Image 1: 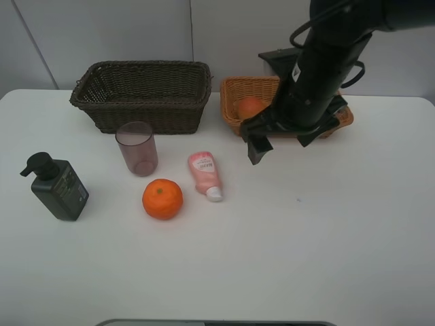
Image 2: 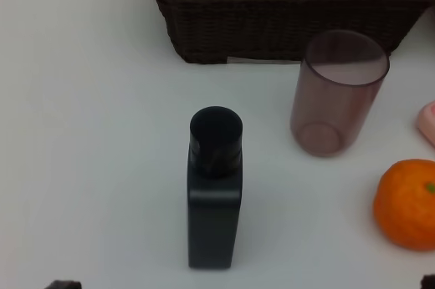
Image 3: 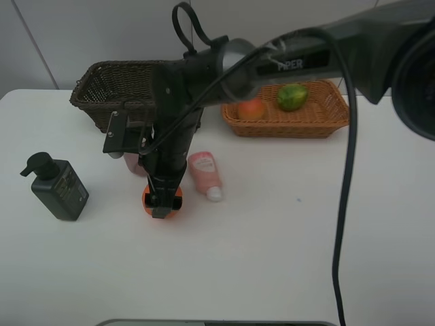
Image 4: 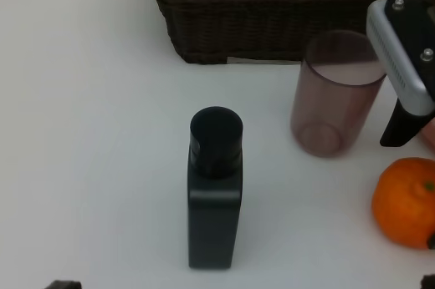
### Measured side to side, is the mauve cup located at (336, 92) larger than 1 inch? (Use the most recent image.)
Yes

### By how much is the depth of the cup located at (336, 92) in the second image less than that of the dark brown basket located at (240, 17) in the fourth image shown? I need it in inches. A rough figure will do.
3

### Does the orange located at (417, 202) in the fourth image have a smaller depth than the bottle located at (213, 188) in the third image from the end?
No

